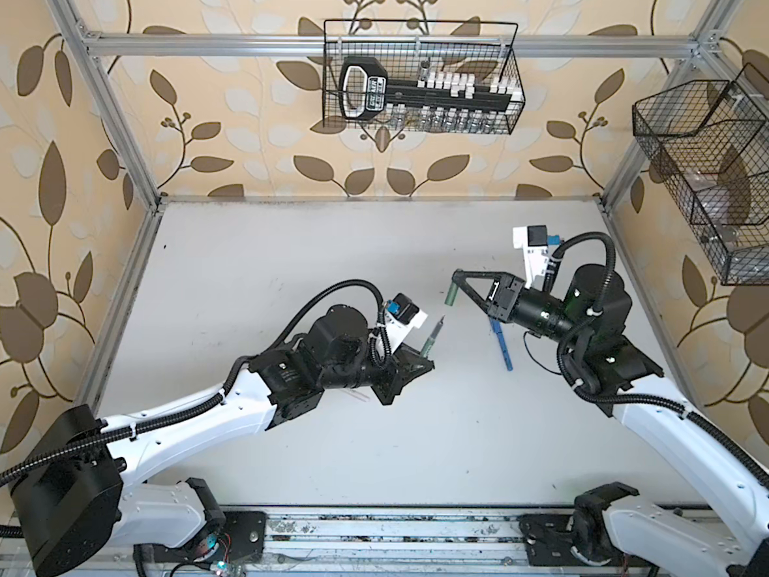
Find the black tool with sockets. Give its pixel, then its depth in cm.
(441, 100), 84.3 cm
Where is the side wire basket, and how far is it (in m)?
(762, 218), 0.755 m
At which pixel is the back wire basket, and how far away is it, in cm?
(423, 91), 84.0 cm
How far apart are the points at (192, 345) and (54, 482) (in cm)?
53.3
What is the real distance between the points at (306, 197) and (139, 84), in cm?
45.6
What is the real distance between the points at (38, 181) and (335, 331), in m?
0.62
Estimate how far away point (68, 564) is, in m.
0.43
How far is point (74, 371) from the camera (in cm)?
95.0
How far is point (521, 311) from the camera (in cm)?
65.9
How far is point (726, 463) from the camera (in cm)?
46.0
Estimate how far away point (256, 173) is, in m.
1.20
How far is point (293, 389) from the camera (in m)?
0.57
